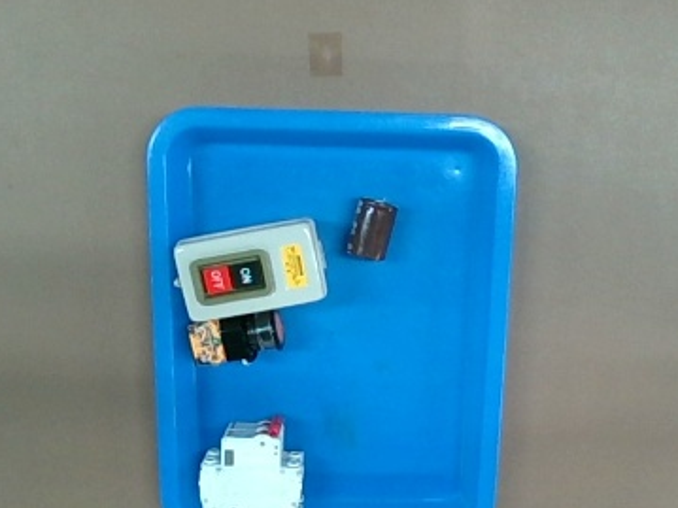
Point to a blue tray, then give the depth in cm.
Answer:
[469,350], 57.1 cm

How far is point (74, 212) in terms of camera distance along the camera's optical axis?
0.568 meters

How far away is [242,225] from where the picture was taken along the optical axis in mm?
566

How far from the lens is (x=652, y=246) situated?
56.7 centimetres

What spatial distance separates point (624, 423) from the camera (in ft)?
1.915

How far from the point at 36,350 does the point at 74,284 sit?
0.062m

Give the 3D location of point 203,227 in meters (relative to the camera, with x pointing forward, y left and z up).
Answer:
(0.566, 0.102, 0.019)

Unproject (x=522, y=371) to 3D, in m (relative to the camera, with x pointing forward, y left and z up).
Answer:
(0.579, -0.148, -0.095)

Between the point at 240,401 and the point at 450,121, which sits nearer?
the point at 450,121

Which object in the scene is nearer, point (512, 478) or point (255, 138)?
point (255, 138)

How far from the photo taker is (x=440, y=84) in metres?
0.555

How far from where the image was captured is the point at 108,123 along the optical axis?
56.0 centimetres

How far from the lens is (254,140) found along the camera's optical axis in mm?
553

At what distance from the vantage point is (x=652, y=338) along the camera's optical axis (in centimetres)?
57.5

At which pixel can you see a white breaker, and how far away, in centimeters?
(252, 476), 54.9 centimeters

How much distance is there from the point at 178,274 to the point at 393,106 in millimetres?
202

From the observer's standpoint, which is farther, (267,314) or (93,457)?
(93,457)

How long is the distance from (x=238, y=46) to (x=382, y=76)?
10.6 centimetres

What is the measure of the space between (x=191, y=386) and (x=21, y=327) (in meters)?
0.140
